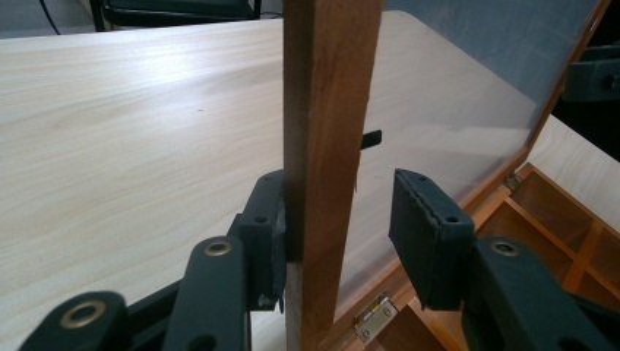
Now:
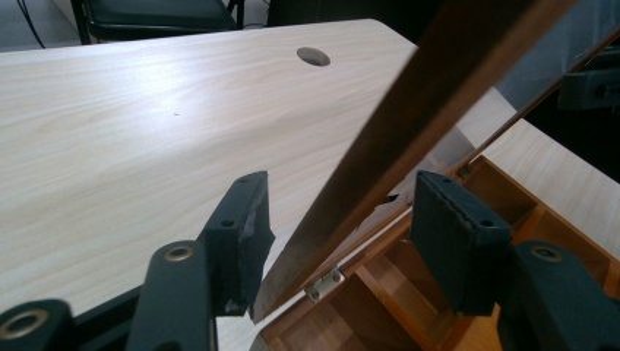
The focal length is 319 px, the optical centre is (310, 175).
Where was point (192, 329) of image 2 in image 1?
on the gripper
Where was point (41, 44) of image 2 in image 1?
[56, 30]
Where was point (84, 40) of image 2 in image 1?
[98, 26]
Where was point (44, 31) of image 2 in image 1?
[58, 15]
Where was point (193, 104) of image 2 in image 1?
[219, 99]
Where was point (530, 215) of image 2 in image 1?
[587, 233]
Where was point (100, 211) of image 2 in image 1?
[120, 219]
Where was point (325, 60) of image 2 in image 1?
hidden
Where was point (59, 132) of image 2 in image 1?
[76, 128]
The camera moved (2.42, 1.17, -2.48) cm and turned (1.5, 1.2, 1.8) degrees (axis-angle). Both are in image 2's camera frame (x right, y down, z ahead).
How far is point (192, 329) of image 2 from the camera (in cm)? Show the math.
Same point in image 1: it moves with the camera, so can't triangulate
Depth by eye: about 4.9 cm
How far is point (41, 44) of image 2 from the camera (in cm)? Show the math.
Same point in image 1: (56, 30)
Lens distortion: small
Corrected for the turn = (56, 30) rotated by (-1.5, -1.2, -1.8) degrees = (43, 46)
Shift in x = 43 - 41 = 2 px, too small to triangulate
Depth by eye: about 108.1 cm
